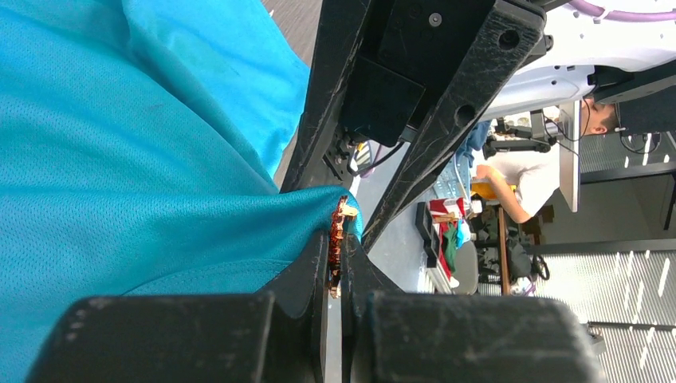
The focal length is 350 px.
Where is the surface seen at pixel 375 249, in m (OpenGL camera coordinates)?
(0.067, -0.101, -0.616)

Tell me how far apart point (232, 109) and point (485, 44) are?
0.912ft

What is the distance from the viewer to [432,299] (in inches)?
1.32

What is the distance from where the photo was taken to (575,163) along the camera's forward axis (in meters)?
0.945

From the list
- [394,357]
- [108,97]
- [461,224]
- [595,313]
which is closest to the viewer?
[394,357]

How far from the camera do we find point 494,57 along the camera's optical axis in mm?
138

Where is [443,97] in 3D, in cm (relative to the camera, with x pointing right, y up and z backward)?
(4.6, 4.1, -15.0)

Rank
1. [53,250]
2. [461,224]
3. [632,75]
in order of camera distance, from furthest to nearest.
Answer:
[461,224]
[632,75]
[53,250]

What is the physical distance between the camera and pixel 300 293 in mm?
78

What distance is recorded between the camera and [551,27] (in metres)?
0.291

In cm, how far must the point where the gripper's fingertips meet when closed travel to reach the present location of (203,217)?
5.8

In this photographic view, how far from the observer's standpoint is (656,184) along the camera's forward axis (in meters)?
4.116

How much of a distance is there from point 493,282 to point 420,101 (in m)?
3.796

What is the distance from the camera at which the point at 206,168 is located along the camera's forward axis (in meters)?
0.205

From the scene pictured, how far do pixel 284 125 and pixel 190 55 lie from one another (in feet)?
0.446

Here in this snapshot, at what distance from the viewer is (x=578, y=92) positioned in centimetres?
41.9

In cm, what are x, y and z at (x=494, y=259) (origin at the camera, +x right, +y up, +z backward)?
(151.1, -64.7, -330.8)

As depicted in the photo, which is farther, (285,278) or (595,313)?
(595,313)

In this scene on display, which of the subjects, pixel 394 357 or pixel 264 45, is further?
pixel 264 45

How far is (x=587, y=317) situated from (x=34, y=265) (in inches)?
170.52

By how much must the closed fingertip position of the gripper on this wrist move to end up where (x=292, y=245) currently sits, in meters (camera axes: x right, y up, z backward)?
(-0.017, -0.005, -0.004)

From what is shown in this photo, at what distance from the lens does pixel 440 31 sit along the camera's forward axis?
15.3cm

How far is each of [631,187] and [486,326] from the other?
18.272 feet

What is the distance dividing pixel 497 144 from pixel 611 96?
1.005 m

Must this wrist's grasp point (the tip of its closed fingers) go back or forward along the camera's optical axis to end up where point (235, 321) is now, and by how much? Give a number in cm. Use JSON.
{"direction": "back", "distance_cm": 11.7}

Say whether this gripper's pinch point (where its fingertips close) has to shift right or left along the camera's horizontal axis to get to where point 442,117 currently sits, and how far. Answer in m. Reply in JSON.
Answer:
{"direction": "right", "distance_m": 0.049}

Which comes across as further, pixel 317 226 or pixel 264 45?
pixel 264 45
